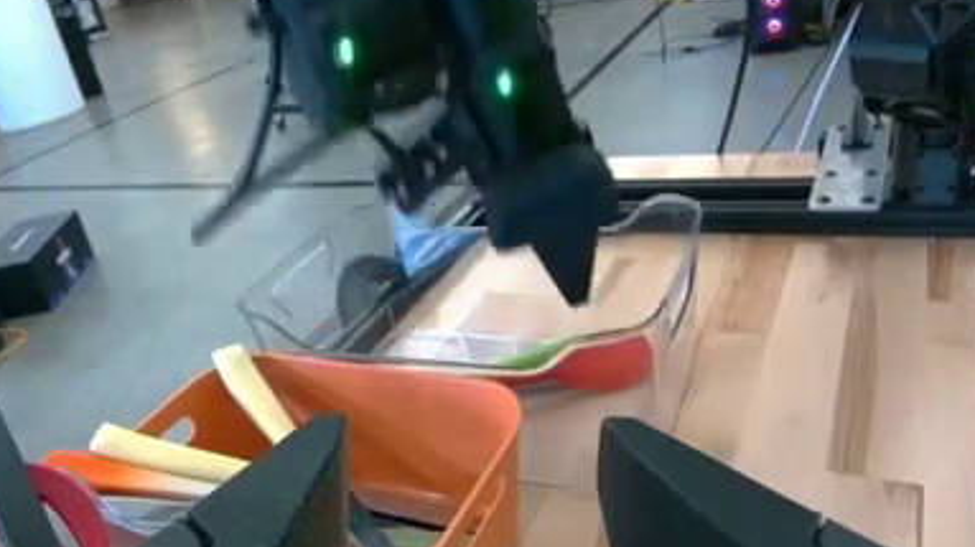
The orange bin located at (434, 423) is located 33 centimeters from the end effector's fingertips.
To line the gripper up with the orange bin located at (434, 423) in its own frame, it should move 1 centimeter right and 15 centimeters down.
